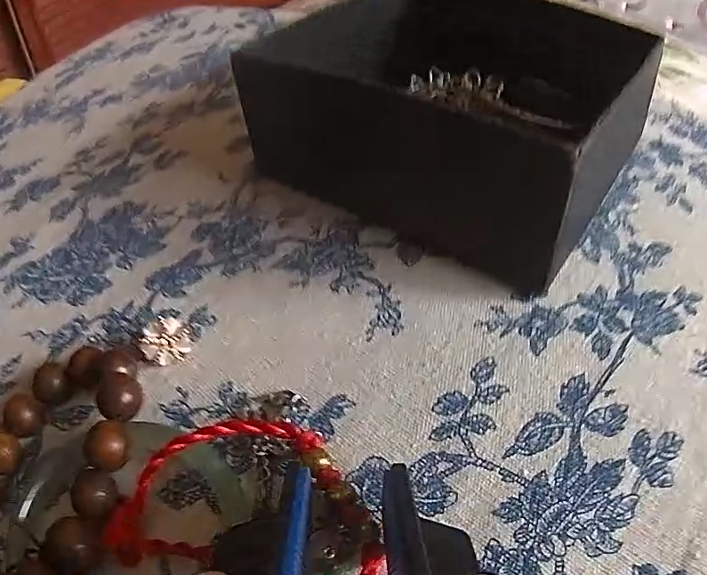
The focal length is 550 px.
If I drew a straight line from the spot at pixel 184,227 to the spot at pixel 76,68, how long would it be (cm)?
26.0 centimeters
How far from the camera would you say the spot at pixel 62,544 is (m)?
0.110 meters
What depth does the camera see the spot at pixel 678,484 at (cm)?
12.2 centimeters
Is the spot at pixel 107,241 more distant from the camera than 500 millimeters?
nope
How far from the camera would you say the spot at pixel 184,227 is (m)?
0.207 meters
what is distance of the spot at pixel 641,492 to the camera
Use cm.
12.2 centimeters
